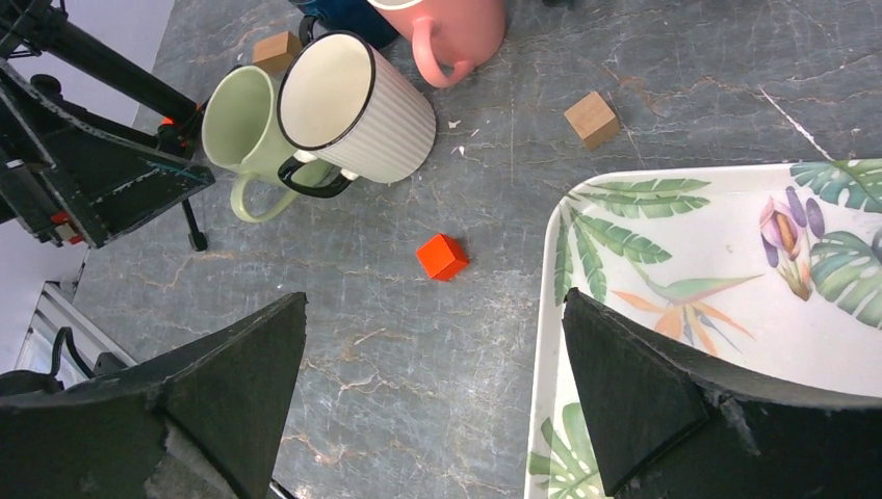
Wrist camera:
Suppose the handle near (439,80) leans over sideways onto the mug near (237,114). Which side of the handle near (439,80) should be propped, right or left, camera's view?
left
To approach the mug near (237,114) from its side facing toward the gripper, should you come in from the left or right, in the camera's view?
right
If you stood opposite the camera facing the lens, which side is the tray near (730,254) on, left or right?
left
